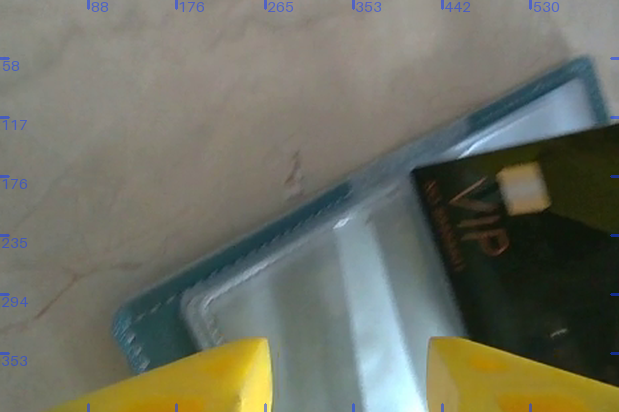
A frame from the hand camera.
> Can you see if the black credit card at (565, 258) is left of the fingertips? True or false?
False.
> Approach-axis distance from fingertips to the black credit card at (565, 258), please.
Around 3.1 cm.
